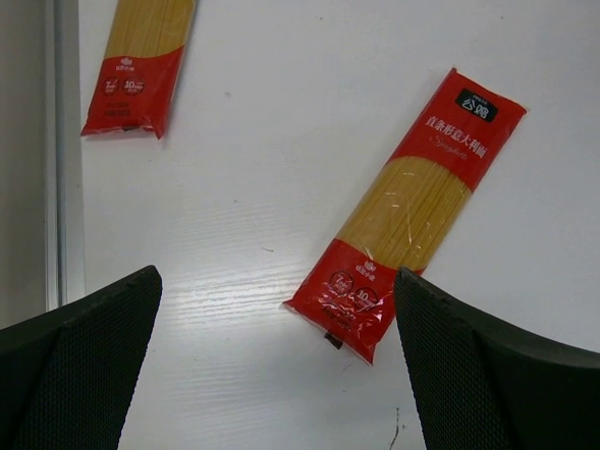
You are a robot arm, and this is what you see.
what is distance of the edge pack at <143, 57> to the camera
39.0 centimetres.
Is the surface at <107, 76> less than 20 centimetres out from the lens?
No.
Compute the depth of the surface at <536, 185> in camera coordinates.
39.7 centimetres.
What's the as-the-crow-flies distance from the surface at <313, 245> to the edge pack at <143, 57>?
25.0 centimetres.
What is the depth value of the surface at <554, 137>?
41.0 centimetres.
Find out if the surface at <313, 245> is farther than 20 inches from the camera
No.
